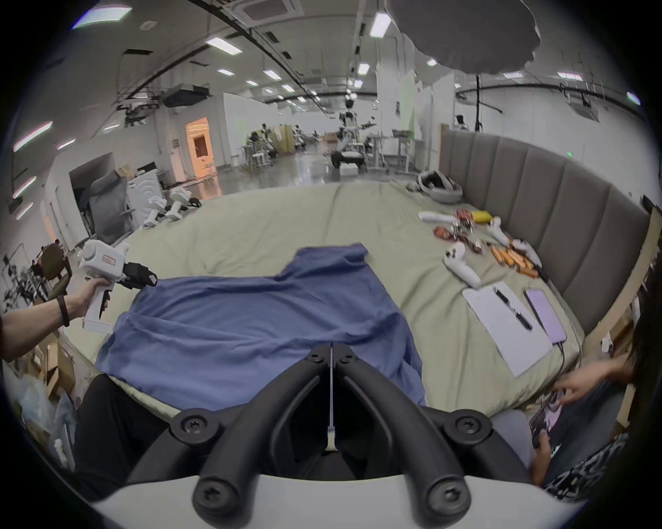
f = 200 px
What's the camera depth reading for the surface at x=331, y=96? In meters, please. 5.21
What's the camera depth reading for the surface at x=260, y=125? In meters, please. 5.60
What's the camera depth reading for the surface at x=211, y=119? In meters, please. 4.81
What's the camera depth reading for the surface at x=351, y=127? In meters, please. 3.33
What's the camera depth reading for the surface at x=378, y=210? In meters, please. 0.70
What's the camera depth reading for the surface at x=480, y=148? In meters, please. 0.56
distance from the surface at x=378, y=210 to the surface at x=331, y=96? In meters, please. 7.27
